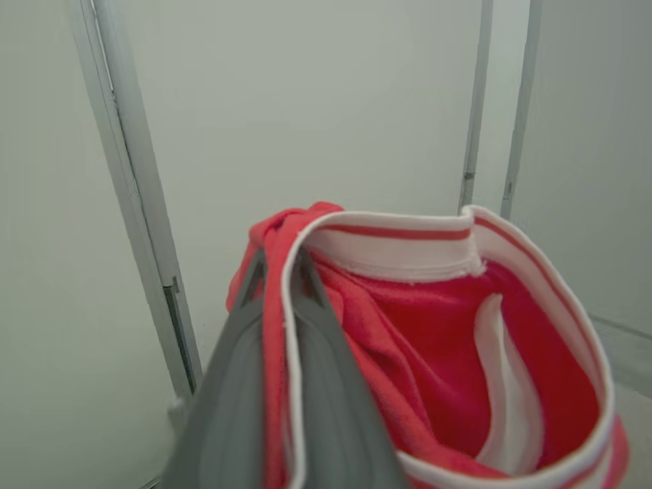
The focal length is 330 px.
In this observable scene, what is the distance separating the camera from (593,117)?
700mm

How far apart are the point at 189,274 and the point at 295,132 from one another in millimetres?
338

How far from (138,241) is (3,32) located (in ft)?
1.026

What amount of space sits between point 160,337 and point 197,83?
1.452 ft

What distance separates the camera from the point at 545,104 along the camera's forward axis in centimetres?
76.3

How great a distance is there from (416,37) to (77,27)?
26.43 inches

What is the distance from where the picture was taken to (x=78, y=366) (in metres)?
0.489

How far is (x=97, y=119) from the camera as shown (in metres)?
0.424

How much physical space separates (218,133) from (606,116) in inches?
29.79

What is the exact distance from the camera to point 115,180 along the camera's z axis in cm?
45.9

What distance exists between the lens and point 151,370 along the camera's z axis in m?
0.577

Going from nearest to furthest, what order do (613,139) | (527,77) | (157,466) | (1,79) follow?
(1,79) → (157,466) → (613,139) → (527,77)

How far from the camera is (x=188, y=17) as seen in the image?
45.9cm

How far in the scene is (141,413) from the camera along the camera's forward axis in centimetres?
58.7

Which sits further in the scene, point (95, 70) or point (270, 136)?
point (270, 136)

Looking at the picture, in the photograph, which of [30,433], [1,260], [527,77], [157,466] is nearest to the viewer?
[1,260]

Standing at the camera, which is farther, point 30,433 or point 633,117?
point 633,117

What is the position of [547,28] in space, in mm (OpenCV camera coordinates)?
(477, -467, 732)

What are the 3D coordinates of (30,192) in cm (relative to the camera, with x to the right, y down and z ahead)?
(-39.2, -6.9, 39.3)

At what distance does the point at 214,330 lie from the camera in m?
0.651

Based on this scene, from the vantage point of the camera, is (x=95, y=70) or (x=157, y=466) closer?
(x=95, y=70)

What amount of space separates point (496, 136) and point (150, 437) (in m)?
1.051

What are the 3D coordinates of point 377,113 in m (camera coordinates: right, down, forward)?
(0.115, -0.296, 0.753)
